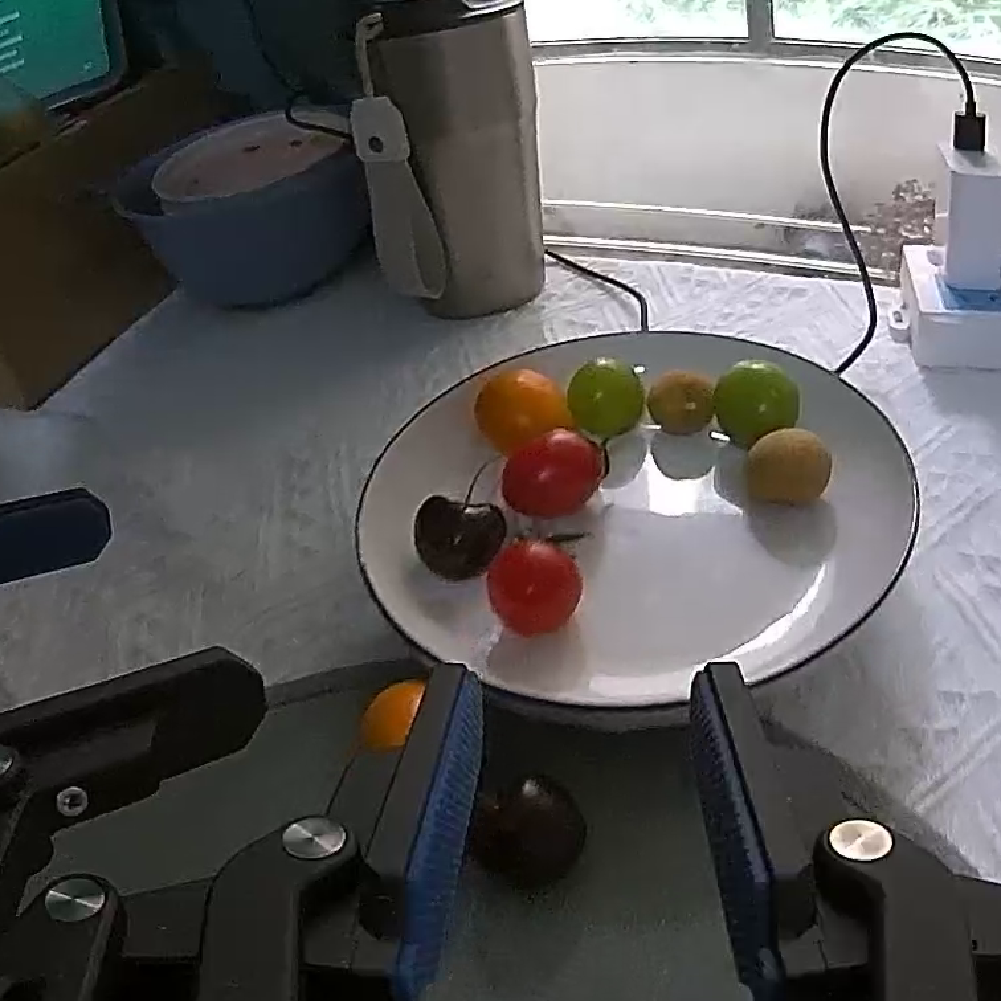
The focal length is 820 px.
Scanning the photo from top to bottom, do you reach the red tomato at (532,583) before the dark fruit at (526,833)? Yes
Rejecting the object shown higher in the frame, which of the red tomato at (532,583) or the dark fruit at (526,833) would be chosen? The dark fruit
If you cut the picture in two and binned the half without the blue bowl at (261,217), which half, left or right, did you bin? Right
